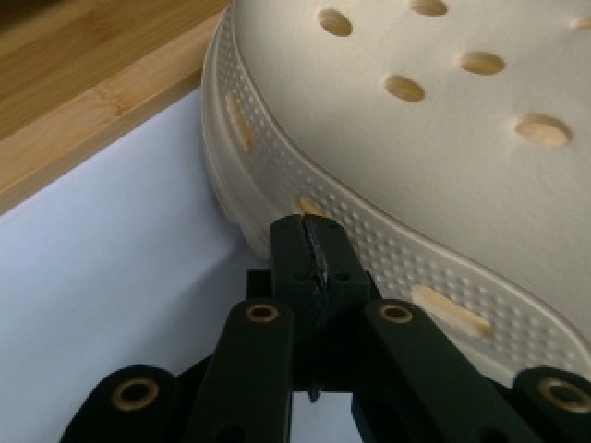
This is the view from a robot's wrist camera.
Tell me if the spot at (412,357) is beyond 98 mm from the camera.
no
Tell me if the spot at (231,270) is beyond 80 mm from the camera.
yes
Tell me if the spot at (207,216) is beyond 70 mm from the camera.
yes
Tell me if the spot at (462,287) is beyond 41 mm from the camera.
yes
